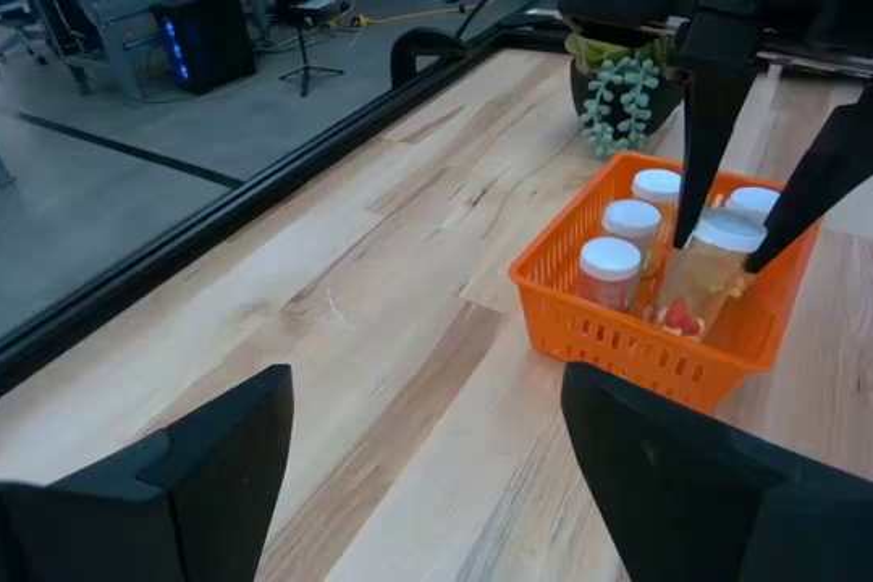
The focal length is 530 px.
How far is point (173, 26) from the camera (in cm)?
297.4
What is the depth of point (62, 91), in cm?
362.1
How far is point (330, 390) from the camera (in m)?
0.284
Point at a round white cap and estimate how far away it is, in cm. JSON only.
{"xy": [631, 219], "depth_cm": 26.6}
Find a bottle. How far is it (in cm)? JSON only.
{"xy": [610, 257], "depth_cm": 24.3}
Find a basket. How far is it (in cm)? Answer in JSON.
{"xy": [692, 371], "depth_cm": 21.9}
